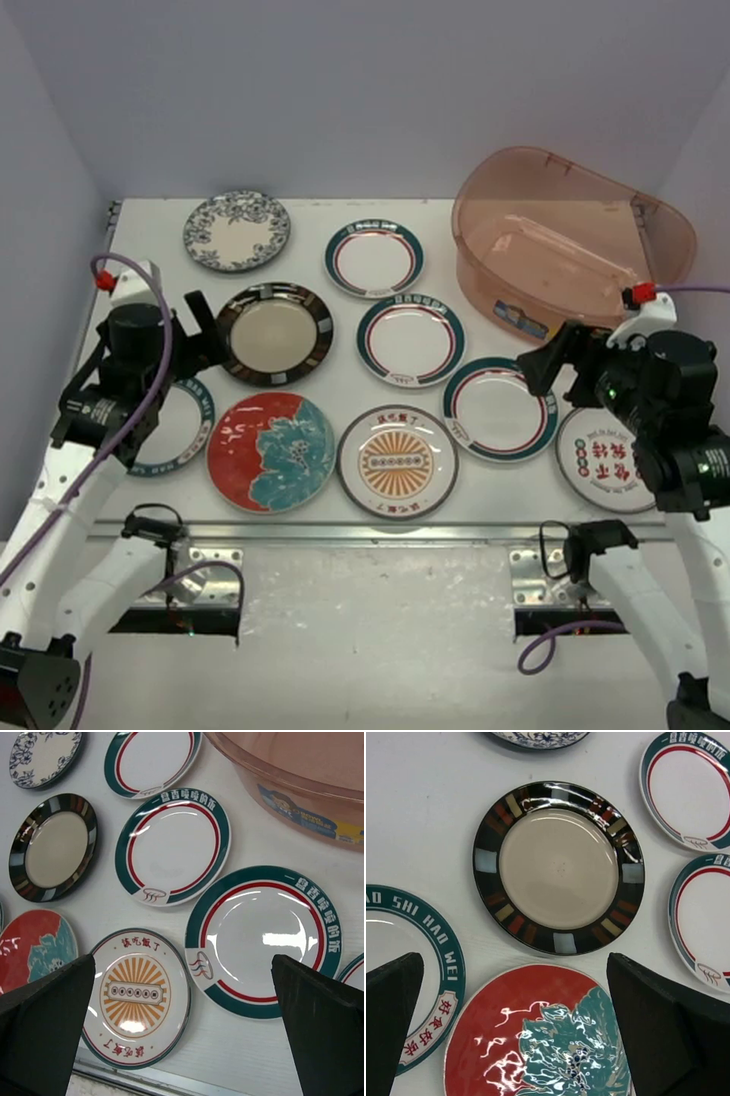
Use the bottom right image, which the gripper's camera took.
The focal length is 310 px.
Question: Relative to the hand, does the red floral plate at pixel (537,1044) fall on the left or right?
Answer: right

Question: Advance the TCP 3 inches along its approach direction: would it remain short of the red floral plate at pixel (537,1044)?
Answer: no

